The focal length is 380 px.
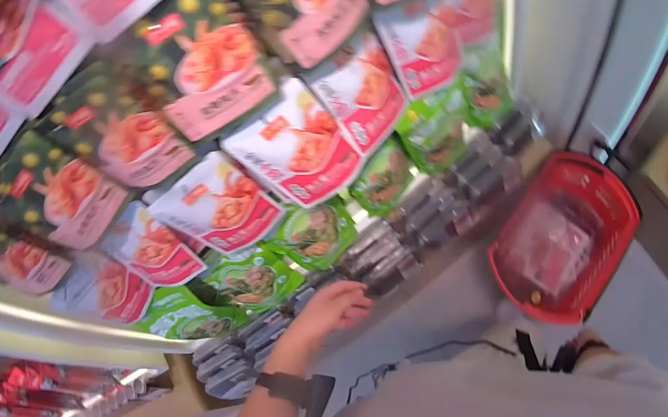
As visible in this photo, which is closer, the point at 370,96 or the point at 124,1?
the point at 124,1

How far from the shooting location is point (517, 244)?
3.728 feet

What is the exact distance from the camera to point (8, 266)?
0.498 metres

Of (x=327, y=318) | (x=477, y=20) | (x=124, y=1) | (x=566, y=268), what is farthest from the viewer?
(x=566, y=268)

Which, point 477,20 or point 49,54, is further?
point 477,20

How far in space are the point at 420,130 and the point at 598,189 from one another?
0.751 m

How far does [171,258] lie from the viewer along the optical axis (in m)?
0.762

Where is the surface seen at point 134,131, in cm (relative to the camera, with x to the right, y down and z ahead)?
(-27.7, -10.3, 47.2)

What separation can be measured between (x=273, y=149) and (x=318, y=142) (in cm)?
8.5

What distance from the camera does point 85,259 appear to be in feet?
2.172

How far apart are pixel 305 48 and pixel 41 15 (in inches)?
14.85

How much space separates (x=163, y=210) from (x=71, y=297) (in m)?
0.320

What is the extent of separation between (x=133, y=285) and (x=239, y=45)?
61.6 centimetres

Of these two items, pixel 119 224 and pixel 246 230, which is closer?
pixel 119 224

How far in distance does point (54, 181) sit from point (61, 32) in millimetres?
234

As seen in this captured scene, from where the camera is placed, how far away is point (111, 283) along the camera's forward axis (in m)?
0.734

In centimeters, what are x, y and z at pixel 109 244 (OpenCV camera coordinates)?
(-44.1, 8.5, 66.7)

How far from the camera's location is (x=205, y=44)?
1.489 ft

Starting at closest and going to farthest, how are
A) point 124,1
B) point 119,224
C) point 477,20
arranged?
1. point 124,1
2. point 119,224
3. point 477,20

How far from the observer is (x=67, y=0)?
330 mm

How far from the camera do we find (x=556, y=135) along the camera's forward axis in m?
1.134

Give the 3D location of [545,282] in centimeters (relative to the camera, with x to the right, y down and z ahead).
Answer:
(73.0, 27.5, 115.9)

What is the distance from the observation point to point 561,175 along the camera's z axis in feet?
3.461
